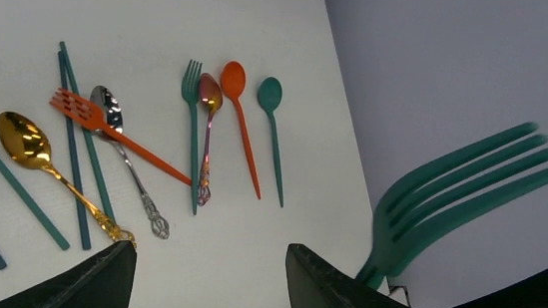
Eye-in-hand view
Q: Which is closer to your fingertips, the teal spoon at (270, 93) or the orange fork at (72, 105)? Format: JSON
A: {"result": "orange fork"}
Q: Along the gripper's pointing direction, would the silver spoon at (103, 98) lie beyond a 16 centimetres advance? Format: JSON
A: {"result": true}
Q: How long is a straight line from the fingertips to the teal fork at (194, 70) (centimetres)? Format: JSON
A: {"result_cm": 35.8}
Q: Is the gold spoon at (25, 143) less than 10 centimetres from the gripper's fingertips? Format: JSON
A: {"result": false}
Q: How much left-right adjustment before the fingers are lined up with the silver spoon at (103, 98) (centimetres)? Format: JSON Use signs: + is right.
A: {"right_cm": -10.9}
